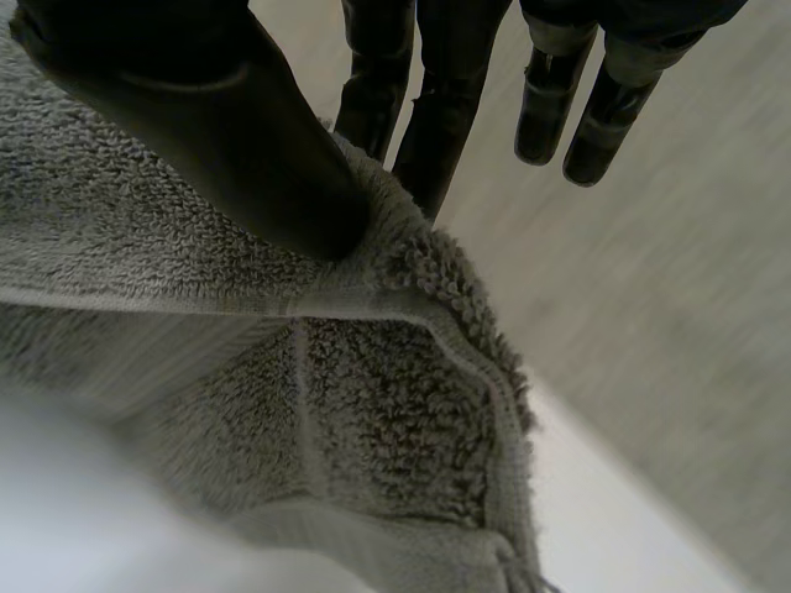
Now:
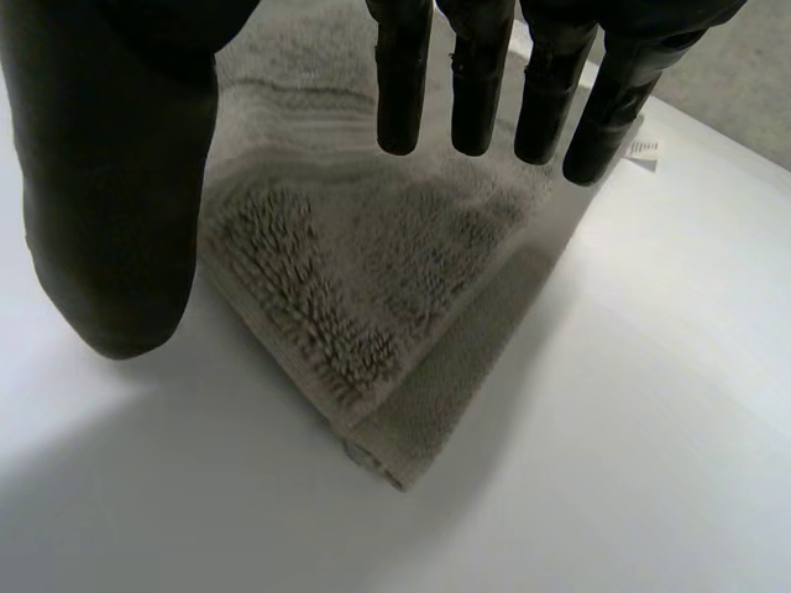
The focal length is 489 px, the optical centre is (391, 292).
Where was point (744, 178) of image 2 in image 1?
[575, 487]
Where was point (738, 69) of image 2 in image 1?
[591, 359]
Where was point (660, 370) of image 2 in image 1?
out of view
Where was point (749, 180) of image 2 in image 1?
[579, 491]
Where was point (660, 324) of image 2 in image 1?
out of view
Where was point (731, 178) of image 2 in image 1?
[557, 489]
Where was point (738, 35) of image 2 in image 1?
[591, 327]
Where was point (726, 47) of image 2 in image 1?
[581, 335]
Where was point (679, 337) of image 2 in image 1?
out of view
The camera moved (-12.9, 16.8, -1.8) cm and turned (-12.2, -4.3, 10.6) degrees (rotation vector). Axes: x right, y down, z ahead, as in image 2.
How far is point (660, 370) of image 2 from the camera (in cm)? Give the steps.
In image 1: out of view, so can't triangulate
Depth by eye ≈ 29.4 cm
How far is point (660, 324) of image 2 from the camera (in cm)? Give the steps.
In image 1: out of view, so can't triangulate
Depth by eye ≈ 31.6 cm
